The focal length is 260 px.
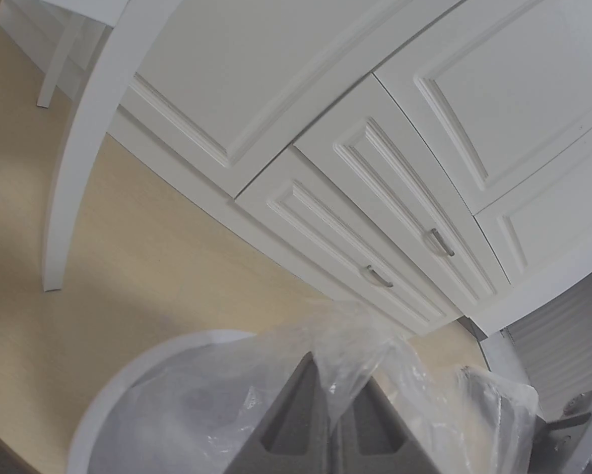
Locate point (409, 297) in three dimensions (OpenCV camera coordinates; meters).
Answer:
(0.327, 0.180, 0.712)

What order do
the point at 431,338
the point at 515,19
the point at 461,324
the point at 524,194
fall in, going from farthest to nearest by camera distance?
the point at 461,324, the point at 431,338, the point at 524,194, the point at 515,19

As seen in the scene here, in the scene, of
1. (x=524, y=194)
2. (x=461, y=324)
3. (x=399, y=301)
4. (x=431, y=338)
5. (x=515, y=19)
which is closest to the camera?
(x=515, y=19)

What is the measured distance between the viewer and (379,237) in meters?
0.575

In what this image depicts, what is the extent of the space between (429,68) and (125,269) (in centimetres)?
58.9

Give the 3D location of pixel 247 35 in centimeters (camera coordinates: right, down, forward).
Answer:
(-8.5, -31.2, 34.2)

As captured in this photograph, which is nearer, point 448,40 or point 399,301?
point 448,40

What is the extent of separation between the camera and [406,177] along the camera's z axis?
1.528 feet

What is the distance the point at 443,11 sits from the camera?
27.7 cm

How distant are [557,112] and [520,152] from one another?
124 mm

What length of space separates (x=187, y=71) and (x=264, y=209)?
30.4 cm

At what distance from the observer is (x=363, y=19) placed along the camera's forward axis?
0.309 metres

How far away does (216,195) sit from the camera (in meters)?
0.552

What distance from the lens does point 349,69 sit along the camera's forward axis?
0.362 meters

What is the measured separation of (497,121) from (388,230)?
1.050 ft

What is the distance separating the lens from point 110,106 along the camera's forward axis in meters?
0.141

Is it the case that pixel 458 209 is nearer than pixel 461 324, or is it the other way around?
pixel 458 209

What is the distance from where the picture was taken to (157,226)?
0.472 meters

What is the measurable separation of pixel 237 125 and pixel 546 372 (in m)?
6.715

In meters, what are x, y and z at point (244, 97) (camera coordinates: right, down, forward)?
(-0.093, -0.236, 0.408)

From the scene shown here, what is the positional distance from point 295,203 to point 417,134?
0.275 m

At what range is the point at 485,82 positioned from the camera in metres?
0.337
